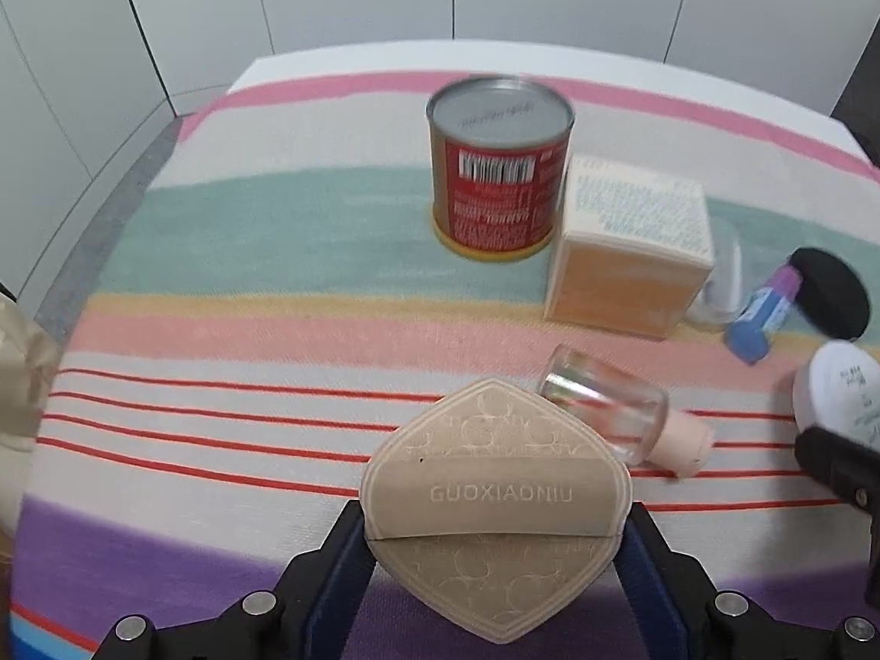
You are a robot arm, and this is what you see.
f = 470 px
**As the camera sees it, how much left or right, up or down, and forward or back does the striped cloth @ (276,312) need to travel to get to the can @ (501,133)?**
right by 9 cm, up by 6 cm and back by 3 cm

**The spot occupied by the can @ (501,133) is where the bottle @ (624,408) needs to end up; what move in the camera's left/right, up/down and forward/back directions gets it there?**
left by 4 cm, up by 10 cm and forward by 0 cm

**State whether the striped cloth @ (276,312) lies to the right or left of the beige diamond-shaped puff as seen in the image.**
left

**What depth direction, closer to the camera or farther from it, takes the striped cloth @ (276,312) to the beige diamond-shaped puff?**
closer

